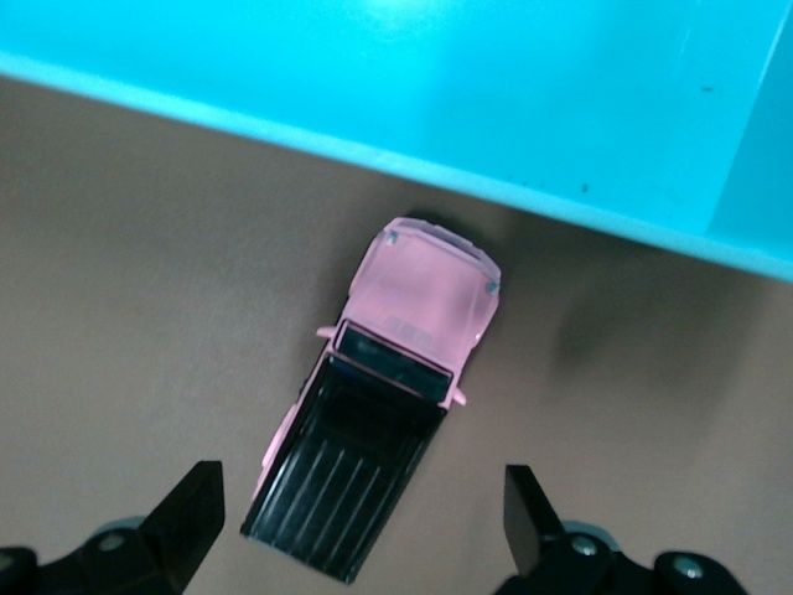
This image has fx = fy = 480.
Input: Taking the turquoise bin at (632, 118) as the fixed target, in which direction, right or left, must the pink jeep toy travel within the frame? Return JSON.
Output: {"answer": "right"}
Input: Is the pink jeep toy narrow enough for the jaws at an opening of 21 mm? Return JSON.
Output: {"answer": false}
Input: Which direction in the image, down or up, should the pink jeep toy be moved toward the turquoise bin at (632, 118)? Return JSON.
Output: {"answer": "up"}
